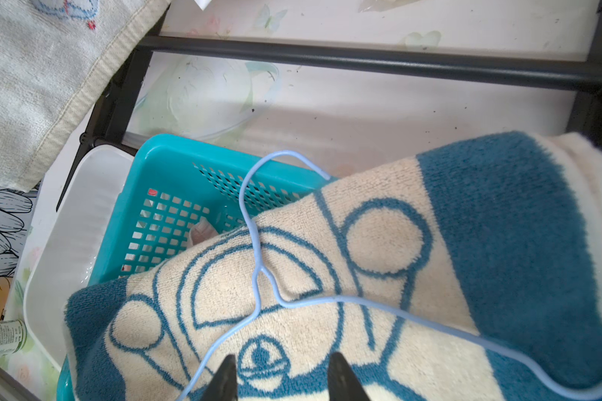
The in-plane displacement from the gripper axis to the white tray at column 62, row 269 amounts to 0.309 metres left and 0.130 metres down.
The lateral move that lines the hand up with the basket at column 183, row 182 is 0.107 metres left.
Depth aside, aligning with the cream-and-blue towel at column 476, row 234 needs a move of 0.090 metres right and 0.029 metres up.
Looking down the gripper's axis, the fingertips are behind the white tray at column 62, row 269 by 0.224 metres.
